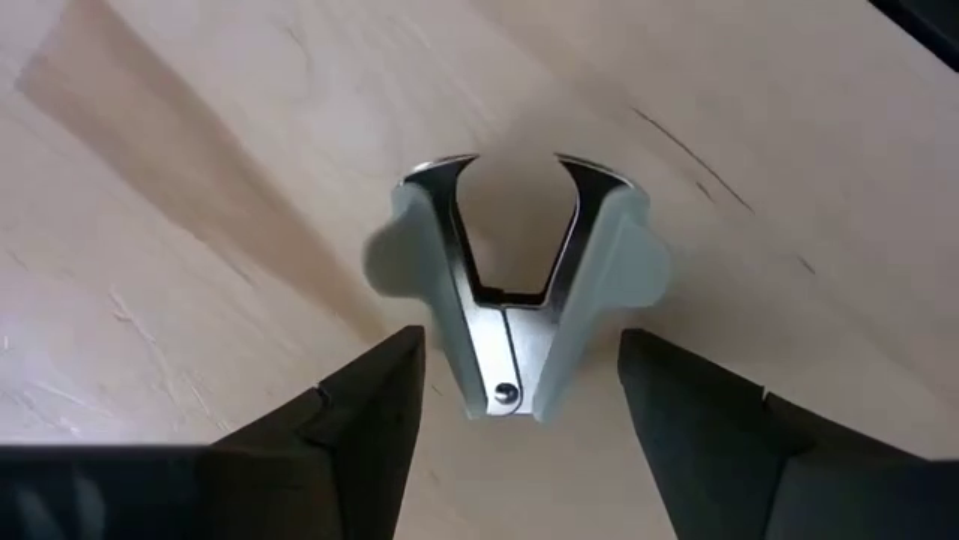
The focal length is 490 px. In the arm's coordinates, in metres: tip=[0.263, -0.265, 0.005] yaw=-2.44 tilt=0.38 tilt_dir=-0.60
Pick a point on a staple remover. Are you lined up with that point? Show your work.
Staple remover: pixel (496, 348)
Spot straight below the gripper: (527, 359)
Error right in the image: about -0.006 m
Error up in the image: about 0.004 m
Image right, in the arm's axes = (cos(yaw), sin(yaw)) = (cos(-2.44), sin(-2.44)) = (-0.764, -0.645)
Image up, in the arm's axes = (-sin(yaw), cos(yaw)) = (0.645, -0.764)
Move = error right * image right + error up * image up = -0.006 * (-0.764, -0.645) + 0.004 * (0.645, -0.764) = (0.007, 0.001) m
Goal = tip + move = (0.263, -0.265) + (0.007, 0.001) = (0.270, -0.264) m
Distance to move = sqrt(0.007^2 + 0.001^2) = 0.007 m
Lined up (within 0.02 m)? 0.007 < 0.02, so yes
